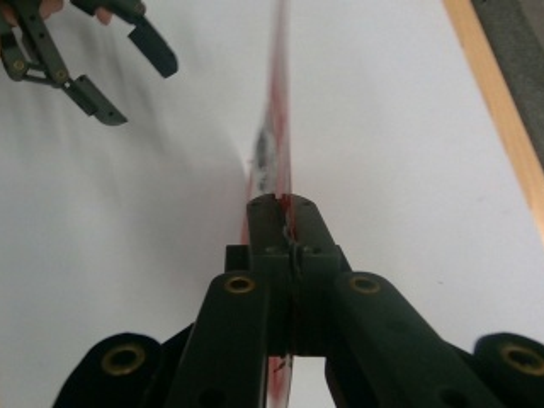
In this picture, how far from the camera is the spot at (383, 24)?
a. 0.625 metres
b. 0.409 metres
b
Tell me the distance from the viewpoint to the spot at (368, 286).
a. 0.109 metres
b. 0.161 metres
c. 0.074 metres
c
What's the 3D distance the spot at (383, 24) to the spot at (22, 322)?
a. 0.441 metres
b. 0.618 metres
a
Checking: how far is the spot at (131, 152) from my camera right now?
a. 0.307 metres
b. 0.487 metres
a
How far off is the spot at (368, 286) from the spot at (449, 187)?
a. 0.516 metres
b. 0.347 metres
b
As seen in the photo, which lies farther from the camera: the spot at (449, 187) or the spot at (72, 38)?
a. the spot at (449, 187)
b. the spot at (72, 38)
a
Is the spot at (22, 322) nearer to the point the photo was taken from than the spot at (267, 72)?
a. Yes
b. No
a
